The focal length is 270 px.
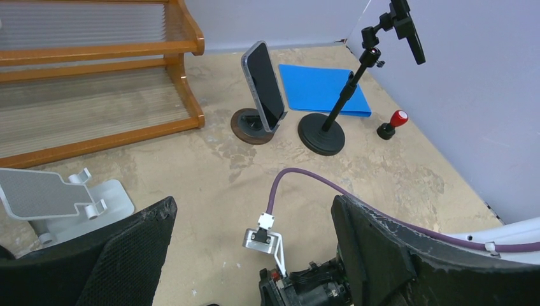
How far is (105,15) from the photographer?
1.387ft

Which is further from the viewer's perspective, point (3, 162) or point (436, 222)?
point (436, 222)

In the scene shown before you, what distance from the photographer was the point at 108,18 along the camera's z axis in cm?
42.8

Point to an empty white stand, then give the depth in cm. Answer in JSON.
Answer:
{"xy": [60, 196], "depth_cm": 30.9}

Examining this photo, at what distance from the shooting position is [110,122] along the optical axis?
472 millimetres

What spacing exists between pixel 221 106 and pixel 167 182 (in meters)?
0.21

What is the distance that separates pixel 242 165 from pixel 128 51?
0.839 feet

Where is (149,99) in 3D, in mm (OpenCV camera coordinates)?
(-241, -108, 525)

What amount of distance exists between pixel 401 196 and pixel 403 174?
0.06 meters

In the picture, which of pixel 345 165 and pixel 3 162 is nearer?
pixel 3 162

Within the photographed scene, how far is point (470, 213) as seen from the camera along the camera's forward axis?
0.64 meters

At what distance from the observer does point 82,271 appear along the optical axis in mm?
66

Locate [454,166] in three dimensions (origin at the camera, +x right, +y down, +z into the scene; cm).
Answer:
(50.7, 3.1, 76.0)

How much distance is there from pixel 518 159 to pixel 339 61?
1.693 feet

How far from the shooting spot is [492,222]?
0.65 m

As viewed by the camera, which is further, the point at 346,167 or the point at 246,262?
the point at 346,167

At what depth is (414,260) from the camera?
3.08 inches

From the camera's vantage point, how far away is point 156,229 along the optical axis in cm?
11.4
